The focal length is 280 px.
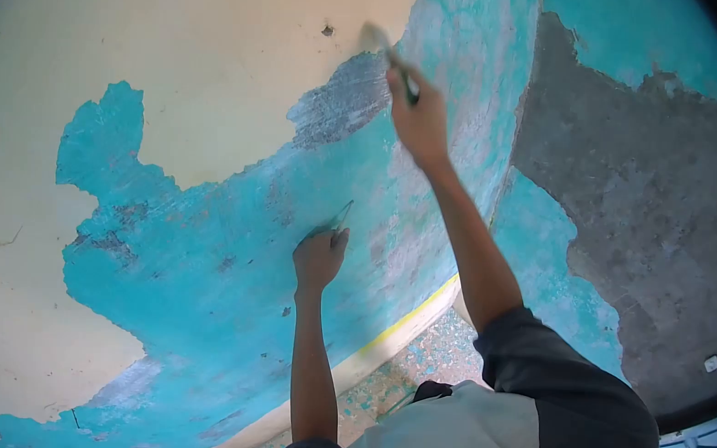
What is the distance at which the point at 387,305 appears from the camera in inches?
42.61

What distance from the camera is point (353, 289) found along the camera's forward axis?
796mm

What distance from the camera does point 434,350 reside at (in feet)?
6.47

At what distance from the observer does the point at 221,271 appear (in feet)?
1.40

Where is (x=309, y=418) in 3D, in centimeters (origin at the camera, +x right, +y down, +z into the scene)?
(-7.1, 29.3, 34.9)

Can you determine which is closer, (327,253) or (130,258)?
(130,258)

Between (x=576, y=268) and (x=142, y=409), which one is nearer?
(x=142, y=409)

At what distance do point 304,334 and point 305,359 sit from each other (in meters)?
0.04

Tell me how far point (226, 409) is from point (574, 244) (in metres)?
1.51

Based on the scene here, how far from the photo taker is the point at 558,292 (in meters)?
1.11

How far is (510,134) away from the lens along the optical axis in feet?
2.81

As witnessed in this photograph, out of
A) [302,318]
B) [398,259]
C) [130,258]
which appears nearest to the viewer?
[130,258]

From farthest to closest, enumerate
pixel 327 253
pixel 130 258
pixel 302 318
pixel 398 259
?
pixel 398 259 > pixel 327 253 > pixel 302 318 > pixel 130 258

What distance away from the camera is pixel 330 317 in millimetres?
793

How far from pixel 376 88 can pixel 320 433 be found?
539 millimetres

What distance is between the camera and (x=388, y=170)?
0.56 metres

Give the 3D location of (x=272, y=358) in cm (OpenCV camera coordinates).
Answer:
(-24.9, 39.3, 73.2)

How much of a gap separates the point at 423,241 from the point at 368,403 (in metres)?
1.50

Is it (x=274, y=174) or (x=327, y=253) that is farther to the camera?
(x=327, y=253)

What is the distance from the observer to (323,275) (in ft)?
1.57

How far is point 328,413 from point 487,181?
3.028ft

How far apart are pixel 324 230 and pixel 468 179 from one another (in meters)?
0.54

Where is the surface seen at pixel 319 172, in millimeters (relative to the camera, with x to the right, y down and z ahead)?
(-61, -84, 445)
